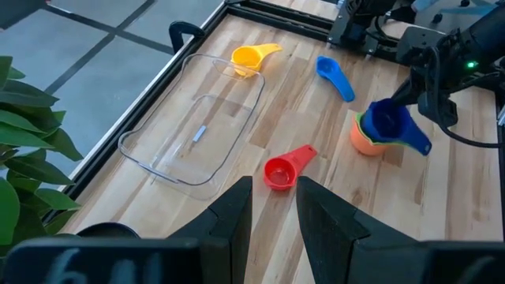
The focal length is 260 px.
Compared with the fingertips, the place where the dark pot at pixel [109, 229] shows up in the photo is lower.
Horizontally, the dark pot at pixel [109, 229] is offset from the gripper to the left.
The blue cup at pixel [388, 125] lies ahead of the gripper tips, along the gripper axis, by 35.3 cm.
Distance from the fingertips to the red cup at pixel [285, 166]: 38.3 cm.
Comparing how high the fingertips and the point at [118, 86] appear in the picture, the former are lower.
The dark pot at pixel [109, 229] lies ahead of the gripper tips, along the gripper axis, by 19.3 cm.
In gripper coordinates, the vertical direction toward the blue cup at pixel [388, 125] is down.
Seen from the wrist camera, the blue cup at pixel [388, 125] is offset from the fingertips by 23.4 cm right.
